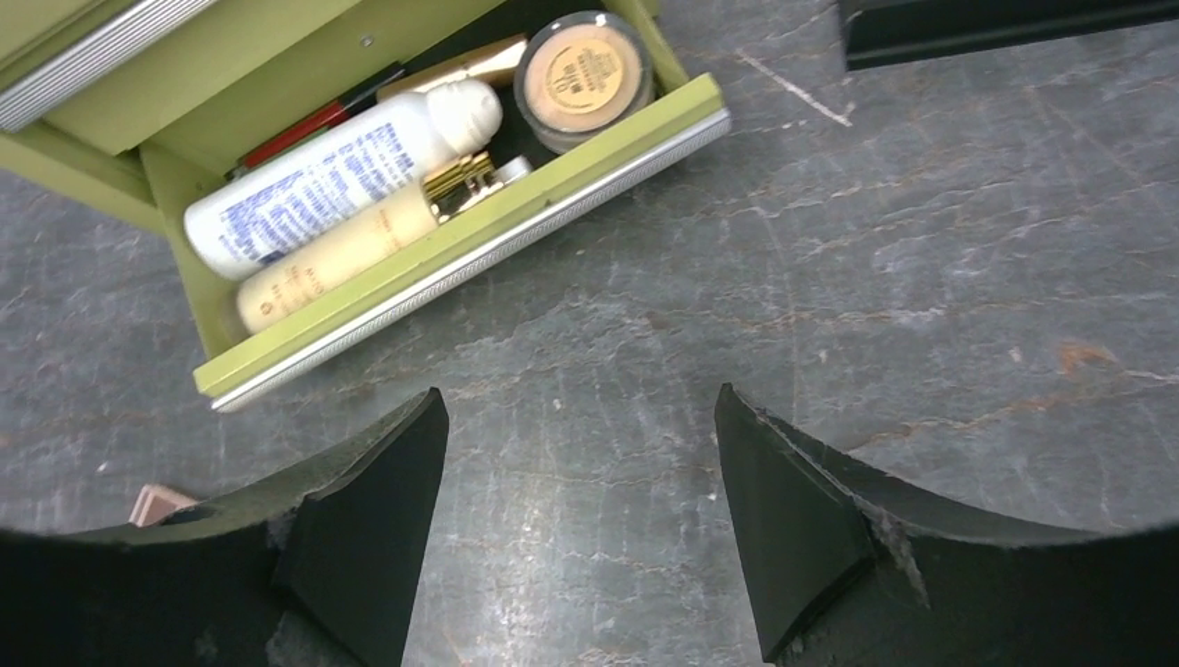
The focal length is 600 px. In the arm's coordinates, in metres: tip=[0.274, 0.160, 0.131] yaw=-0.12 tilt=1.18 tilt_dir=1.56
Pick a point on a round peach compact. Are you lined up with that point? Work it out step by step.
Round peach compact: pixel (583, 75)
Spot straight below the gripper: (652, 447)
Error right in the picture ≈ -0.019 m
Error up in the picture ≈ 0.161 m
Picture right, in the arm's axes = (cos(yaw), sin(yaw)) = (cos(-0.12), sin(-0.12)) = (0.993, -0.120)
Picture up, in the arm's axes = (-sin(yaw), cos(yaw)) = (0.120, 0.993)
Move = error right × picture right + error up × picture up = -0.019 × (0.993, -0.120) + 0.161 × (0.120, 0.993) = (0.000, 0.162) m
New position = tip + move = (0.274, 0.160) + (0.000, 0.162) = (0.274, 0.322) m
Length of the move = √(0.000² + 0.162²) = 0.162 m
Lined up (within 0.02 m)? 0.162 ≥ 0.02, so no
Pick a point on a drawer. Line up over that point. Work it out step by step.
Drawer: pixel (141, 184)
Spot straight below the gripper: (652, 447)
Error right in the picture ≈ -0.226 m
Error up in the picture ≈ 0.120 m
Picture right, in the arm's axes = (cos(yaw), sin(yaw)) = (cos(-0.12), sin(-0.12)) = (0.993, -0.120)
Picture up, in the arm's axes = (-sin(yaw), cos(yaw)) = (0.120, 0.993)
Move = error right × picture right + error up × picture up = -0.226 × (0.993, -0.120) + 0.120 × (0.120, 0.993) = (-0.210, 0.146) m
New position = tip + move = (0.274, 0.160) + (-0.210, 0.146) = (0.064, 0.306) m
Length of the move = √((-0.210)² + 0.146²) = 0.256 m
Lined up to begin with (within 0.02 m)? 0.256 ≥ 0.02, so no
